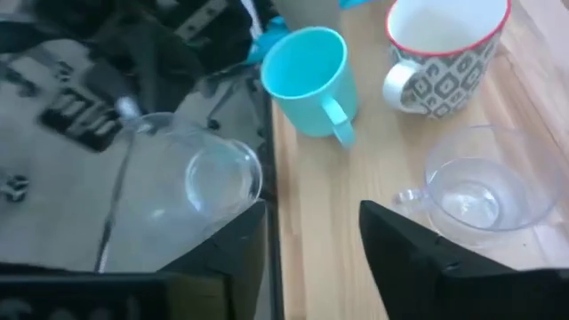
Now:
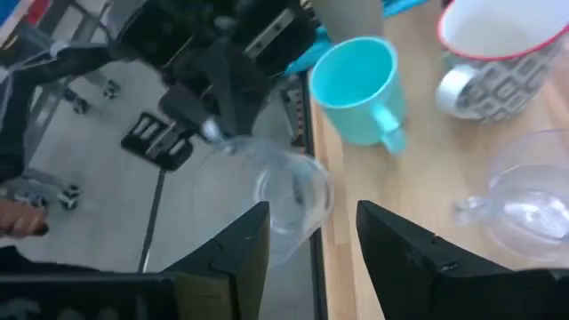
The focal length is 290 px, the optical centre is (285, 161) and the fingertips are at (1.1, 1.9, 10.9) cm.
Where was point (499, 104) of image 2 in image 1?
[441, 99]
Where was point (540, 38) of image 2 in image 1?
[476, 37]
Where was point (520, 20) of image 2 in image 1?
[460, 19]
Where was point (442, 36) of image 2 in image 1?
[388, 31]
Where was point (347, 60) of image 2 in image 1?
[299, 50]
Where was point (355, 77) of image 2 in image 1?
[308, 68]
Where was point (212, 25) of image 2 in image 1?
[152, 4]
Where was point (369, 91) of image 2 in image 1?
[319, 82]
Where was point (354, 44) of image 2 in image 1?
[307, 33]
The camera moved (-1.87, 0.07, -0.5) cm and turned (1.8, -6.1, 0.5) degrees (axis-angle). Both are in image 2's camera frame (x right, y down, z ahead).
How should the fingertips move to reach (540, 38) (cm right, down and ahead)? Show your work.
Same point in image 1: (476, 37)
Lens distortion: small
Corrected for the turn = (476, 37) rotated by (-1.8, 6.1, -0.5) degrees = (520, 36)
Parallax in x = 520 - 540 = -20 px
Pixels from centre = 520 - 285 = 235 px
Depth = (focal length * move right - pixels from centre * move ahead) / parallax = (290 * (-1.87) - 235 * (-0.5)) / (-20) = (-542.3 - (-117.5)) / (-20) = -424.8 / (-20) = 21.2 cm
Right of the camera ≈ 18.9 cm
Down from the camera ≈ -9.1 cm
From the fingertips = (right, down, depth) - fingertips = (18.9, -9.1, 21.2) - (1.1, 1.9, 10.9) = (17.8, -11.0, 10.3) cm
Between the fingers? no
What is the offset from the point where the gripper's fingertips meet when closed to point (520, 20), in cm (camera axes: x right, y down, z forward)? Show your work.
Same point in image 1: (460, 19)
Lens distortion: small
Corrected for the turn = (460, 19) rotated by (-1.8, 6.1, -0.5) degrees = (501, 18)
Parallax in x = 501 - 520 = -19 px
Pixels from centre = 501 - 285 = 216 px
Depth = (focal length * move right - pixels from centre * move ahead) / parallax = (290 * (-1.87) - 216 * (-0.5)) / (-19) = (-542.3 - (-108)) / (-19) = -434.3 / (-19) = 22.9 cm
Right of the camera ≈ 18.8 cm
Down from the camera ≈ -11.2 cm
From the fingertips = (right, down, depth) - fingertips = (18.8, -11.2, 22.9) - (1.1, 1.9, 10.9) = (17.7, -13.1, 12.0) cm
Between the fingers? no
